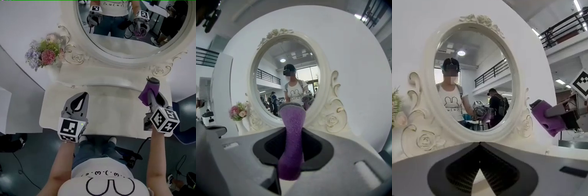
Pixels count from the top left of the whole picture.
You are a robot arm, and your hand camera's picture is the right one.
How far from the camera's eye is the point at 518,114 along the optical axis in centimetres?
48.2

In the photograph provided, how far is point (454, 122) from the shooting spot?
29.0cm

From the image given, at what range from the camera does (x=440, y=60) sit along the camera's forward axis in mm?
314

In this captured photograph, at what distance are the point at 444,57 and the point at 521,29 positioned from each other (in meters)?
0.863

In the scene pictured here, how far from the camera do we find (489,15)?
0.502 m

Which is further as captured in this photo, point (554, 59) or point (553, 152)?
point (554, 59)

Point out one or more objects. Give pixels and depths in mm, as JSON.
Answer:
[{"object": "cloth", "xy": [546, 117], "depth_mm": 280}]

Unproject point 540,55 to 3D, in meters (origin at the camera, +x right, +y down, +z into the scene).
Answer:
(0.592, -0.487, 0.930)

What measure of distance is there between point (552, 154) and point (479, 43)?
2.594ft

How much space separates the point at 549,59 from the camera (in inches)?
105.23

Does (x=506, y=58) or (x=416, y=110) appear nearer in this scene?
(x=416, y=110)

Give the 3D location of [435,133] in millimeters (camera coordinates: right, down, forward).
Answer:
(-180, 121, 257)

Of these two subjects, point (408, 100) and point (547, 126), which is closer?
point (408, 100)

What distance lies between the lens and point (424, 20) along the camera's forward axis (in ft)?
0.902

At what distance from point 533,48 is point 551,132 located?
87.0cm

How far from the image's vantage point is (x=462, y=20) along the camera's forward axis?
36.9cm

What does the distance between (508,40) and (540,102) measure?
0.485 m

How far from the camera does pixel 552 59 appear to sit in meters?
2.580
